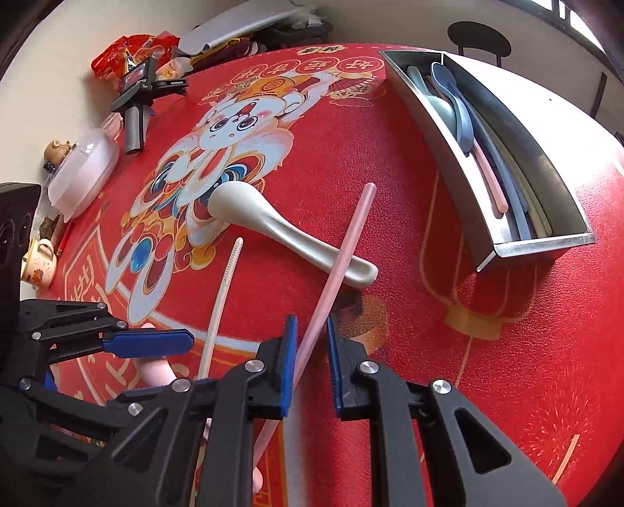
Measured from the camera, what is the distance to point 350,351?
0.093 meters

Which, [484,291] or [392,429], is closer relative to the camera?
[392,429]

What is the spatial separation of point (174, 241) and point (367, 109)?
234mm

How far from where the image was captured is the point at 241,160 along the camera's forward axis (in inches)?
8.62

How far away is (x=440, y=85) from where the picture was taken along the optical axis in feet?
0.575

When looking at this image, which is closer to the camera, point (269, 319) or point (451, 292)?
point (451, 292)

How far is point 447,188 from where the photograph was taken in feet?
0.495

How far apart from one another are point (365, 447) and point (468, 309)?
0.321ft

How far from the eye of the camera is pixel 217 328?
0.490 feet

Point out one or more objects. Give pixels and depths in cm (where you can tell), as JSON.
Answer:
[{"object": "handle", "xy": [135, 101], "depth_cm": 28.1}, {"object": "red packet", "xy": [129, 51]}, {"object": "small cup", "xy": [39, 265]}, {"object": "white spoon", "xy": [273, 226], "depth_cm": 15.9}, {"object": "pink chopstick", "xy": [347, 242], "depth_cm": 13.9}, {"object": "metal tray", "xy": [542, 246]}]

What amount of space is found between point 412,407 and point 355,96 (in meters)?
0.289

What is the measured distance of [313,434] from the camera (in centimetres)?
10.8

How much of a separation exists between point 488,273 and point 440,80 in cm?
22.2

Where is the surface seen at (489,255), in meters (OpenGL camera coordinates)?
(0.096, 0.002, -0.102)

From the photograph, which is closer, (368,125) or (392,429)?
(392,429)

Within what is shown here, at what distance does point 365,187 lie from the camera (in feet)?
0.515

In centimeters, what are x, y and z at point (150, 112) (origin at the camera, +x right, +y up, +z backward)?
(-32.7, 30.1, -34.0)

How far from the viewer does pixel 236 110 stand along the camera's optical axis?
279 mm
